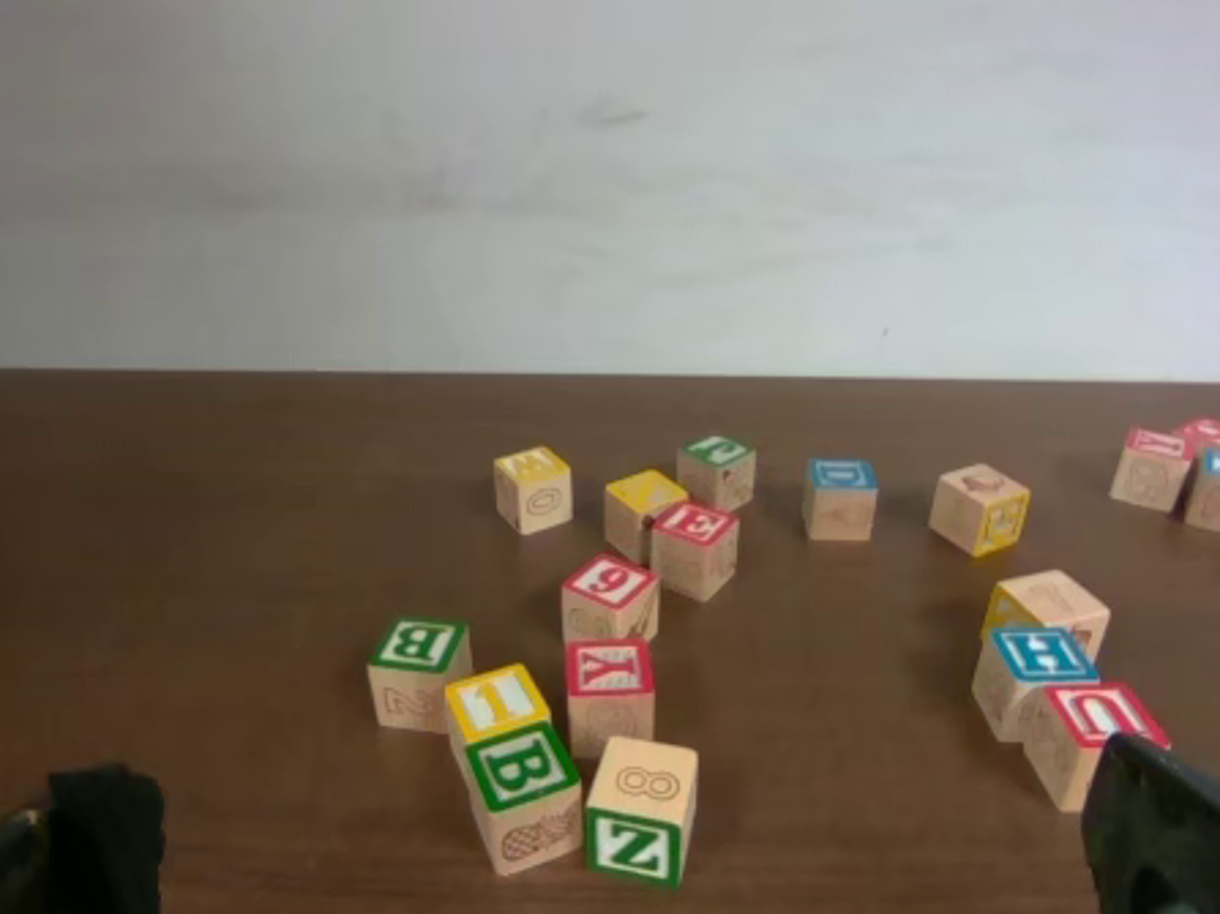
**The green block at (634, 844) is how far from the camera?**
26.8cm.

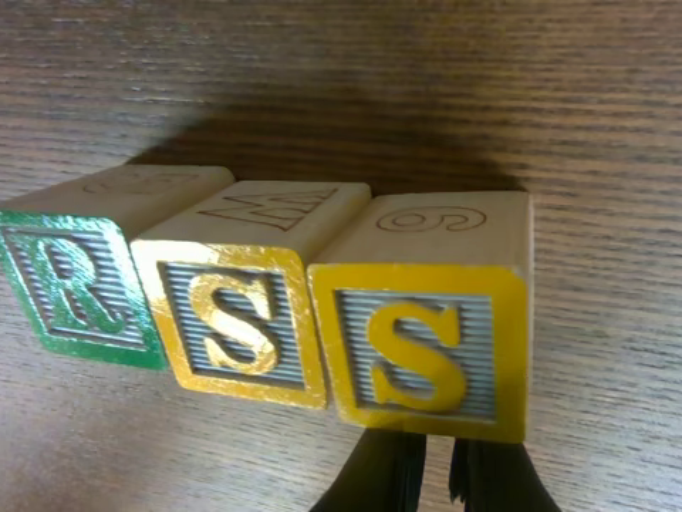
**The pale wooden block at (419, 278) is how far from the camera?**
6.1cm.

